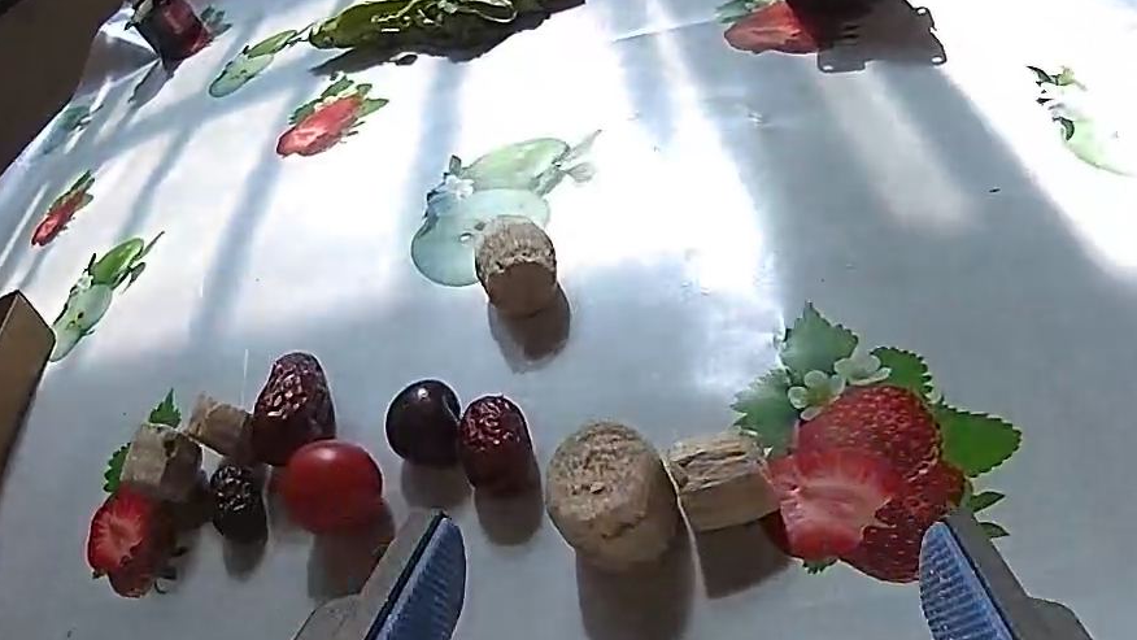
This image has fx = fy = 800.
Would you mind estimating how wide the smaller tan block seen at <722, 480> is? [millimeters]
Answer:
22 millimeters wide.
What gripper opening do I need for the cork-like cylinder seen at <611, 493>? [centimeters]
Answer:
3.0 centimeters wide.
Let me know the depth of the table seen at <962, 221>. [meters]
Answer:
Estimated at 0.260 meters.
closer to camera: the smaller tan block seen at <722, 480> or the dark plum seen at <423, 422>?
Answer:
The smaller tan block is closest.
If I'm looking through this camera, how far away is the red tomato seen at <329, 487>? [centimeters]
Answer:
It's about 21.1 centimeters away.
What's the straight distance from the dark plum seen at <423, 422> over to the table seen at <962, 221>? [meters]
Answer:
About 0.187 meters apart.
